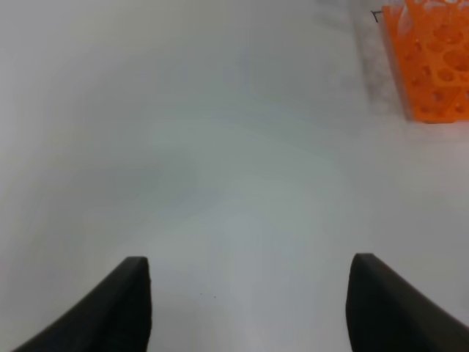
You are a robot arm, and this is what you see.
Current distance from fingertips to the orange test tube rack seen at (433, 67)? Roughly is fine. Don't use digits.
fifteen inches
